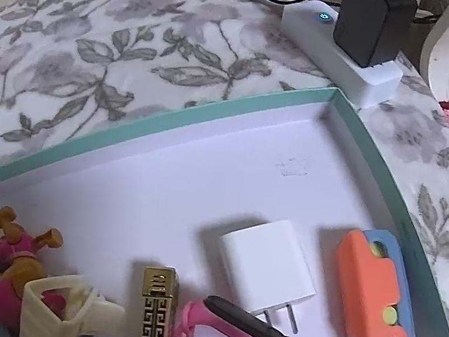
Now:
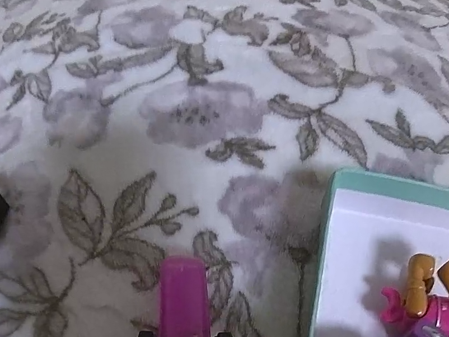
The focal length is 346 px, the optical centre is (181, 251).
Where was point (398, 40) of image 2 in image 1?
[48, 47]
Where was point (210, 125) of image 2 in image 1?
out of view
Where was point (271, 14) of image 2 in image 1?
out of view
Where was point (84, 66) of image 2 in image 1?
out of view
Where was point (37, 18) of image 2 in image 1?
out of view
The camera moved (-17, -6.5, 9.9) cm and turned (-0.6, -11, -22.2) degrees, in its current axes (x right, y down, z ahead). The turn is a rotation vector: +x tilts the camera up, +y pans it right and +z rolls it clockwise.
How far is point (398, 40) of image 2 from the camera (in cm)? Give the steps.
In image 1: (48, 47)
Lens distortion: too large to triangulate
Estimated depth ≈ 20.2 cm
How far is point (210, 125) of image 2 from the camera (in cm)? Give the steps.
In image 1: out of view, so can't triangulate
Estimated depth ≈ 19.1 cm
